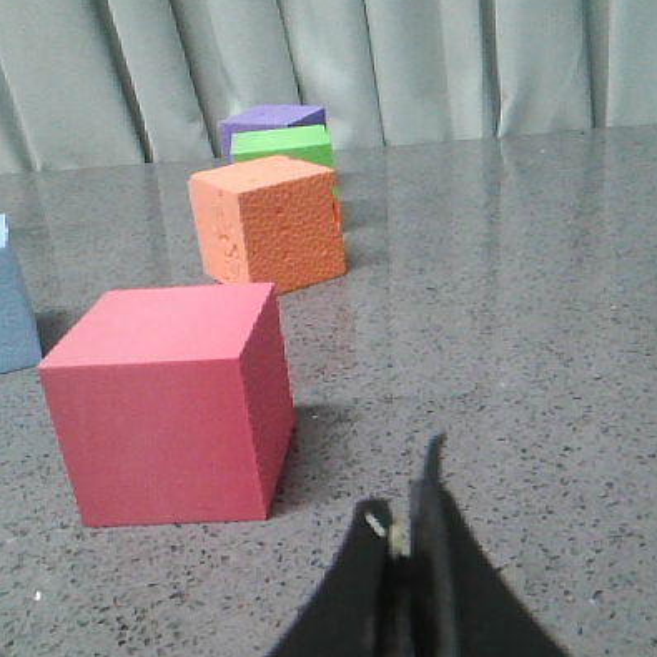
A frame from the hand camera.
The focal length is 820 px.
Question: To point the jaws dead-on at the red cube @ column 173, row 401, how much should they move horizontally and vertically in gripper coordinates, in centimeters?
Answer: Shift 7.0 cm left and 3.5 cm down.

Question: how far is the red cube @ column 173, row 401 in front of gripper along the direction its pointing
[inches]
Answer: 5.0 in in the pointing direction.

